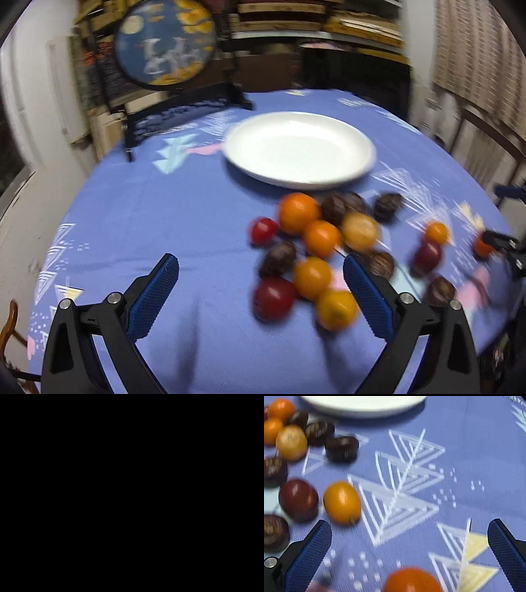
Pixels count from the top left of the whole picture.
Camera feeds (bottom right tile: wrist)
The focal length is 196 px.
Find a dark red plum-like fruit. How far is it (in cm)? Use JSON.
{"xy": [298, 500], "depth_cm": 14.9}
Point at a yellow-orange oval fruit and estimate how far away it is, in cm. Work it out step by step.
Pixel: (342, 503)
Endpoints: (332, 483), (353, 525)
Apparent size = sqrt((353 - 332)^2 + (525 - 483)^2) = 47 px
Actual size: about 4.2 cm
Distance = focal length * actual size / apparent size = 196 * 4.2 / 47 = 17.5 cm
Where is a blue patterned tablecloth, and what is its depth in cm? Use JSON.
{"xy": [473, 447], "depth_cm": 29.8}
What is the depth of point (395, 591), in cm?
11.2
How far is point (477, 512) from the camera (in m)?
0.215
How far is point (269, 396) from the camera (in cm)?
30.3
